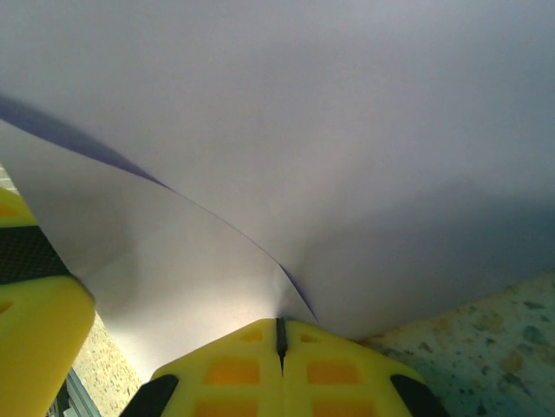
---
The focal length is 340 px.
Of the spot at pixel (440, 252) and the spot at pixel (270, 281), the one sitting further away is the spot at pixel (270, 281).
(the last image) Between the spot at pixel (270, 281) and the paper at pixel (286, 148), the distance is 1.4 inches.
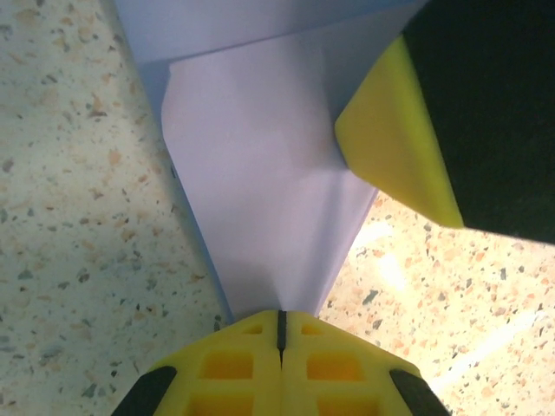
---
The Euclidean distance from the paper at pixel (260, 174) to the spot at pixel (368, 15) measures 2.1 inches.
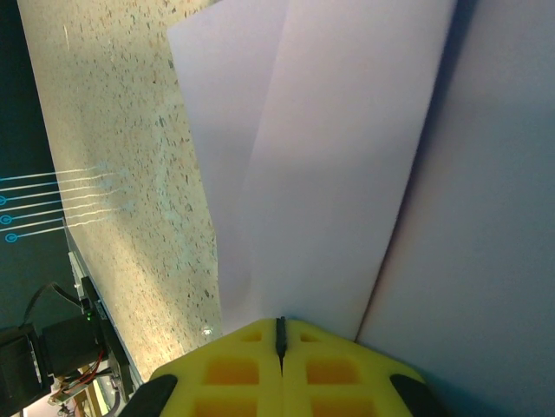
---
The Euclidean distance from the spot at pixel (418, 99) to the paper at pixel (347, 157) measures 0.7 inches.
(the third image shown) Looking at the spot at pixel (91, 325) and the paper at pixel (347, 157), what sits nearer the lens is the paper at pixel (347, 157).
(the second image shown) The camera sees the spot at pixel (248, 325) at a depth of 3.2 inches.
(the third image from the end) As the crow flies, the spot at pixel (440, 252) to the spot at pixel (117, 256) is 3.4 inches.
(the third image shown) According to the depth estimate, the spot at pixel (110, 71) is 7.3 inches from the camera.
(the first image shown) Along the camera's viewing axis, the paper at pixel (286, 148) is 2.9 inches out.
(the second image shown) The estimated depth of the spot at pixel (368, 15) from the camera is 3.6 inches.
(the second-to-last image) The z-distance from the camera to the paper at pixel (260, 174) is 3.5 inches.
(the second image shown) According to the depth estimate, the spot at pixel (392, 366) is 2.5 inches from the camera.
